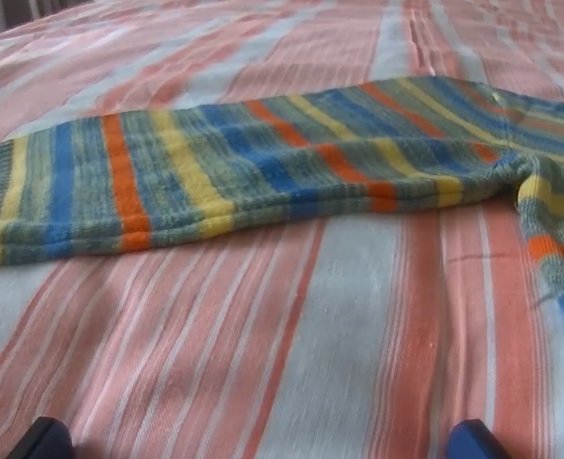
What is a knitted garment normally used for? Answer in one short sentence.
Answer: It is worn to keep the body warm.
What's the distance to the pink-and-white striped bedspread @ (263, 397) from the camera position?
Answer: Relative to the camera, the pink-and-white striped bedspread @ (263, 397) sits at a depth of 10.5 centimetres.
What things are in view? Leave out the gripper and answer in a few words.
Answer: A knitted garment and a striped cloth.
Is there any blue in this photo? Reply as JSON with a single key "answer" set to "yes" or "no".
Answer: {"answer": "yes"}
